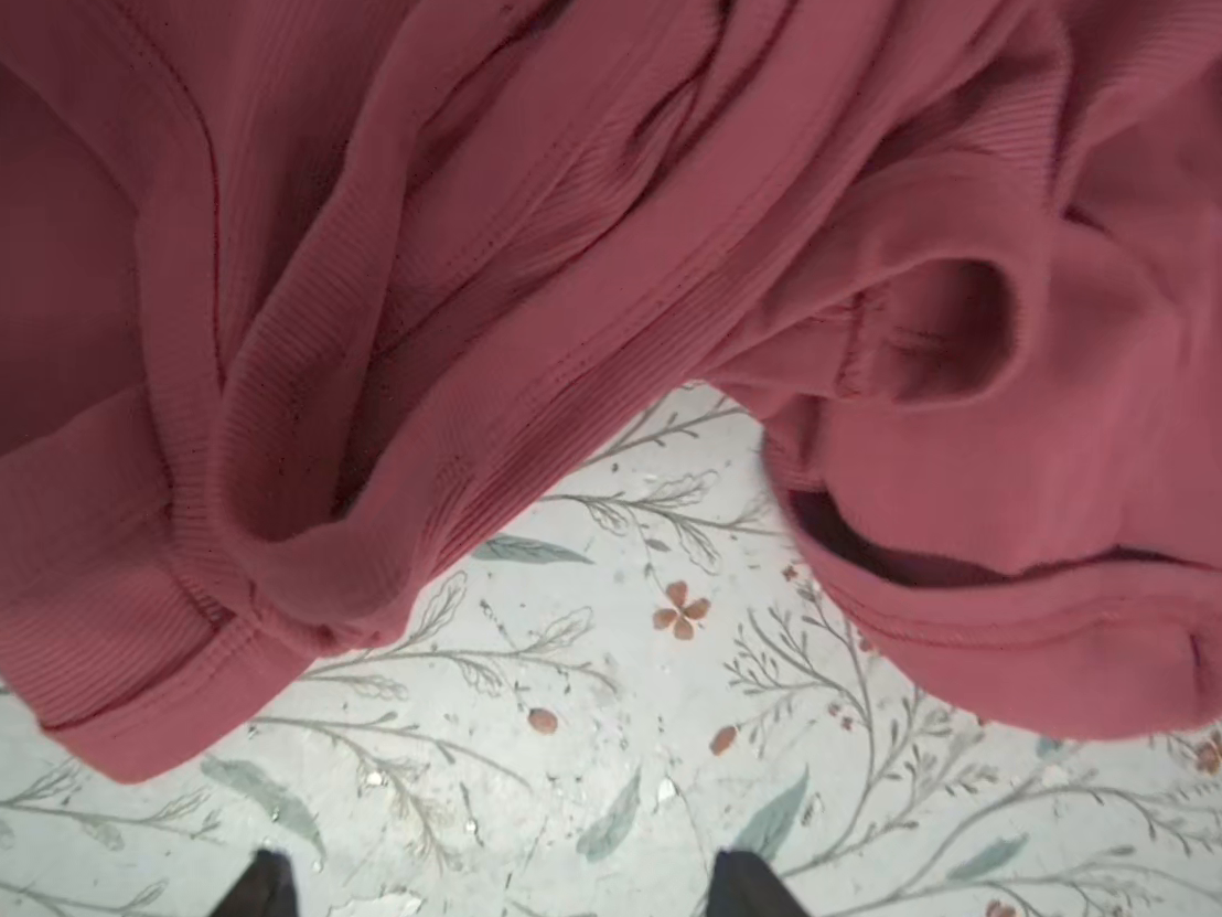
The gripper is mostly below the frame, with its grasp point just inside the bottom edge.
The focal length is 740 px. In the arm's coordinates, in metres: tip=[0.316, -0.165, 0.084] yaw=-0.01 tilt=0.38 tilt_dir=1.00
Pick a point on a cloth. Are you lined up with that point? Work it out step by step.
Cloth: at (1115, 445)
Spot straight below the gripper: (445, 663)
Gap right in the picture ≈ 0.145 m
Gap up in the picture ≈ 0.045 m
Picture right, in the arm's axes = (cos(yaw), sin(yaw)) = (cos(-0.01), sin(-0.01)) = (1.000, -0.010)
Picture up, in the arm's axes = (-sin(yaw), cos(yaw)) = (0.010, 1.000)
Move = gap right × picture right + gap up × picture up = 0.145 × (1.000, -0.010) + 0.045 × (0.010, 1.000) = (0.145, 0.044) m
Goal = tip + move = (0.316, -0.165) + (0.145, 0.044) = (0.461, -0.121) m
Distance to move = √(0.145² + 0.044²) = 0.152 m
Lined up (within 0.02 m)? 0.152 ≥ 0.02, so no
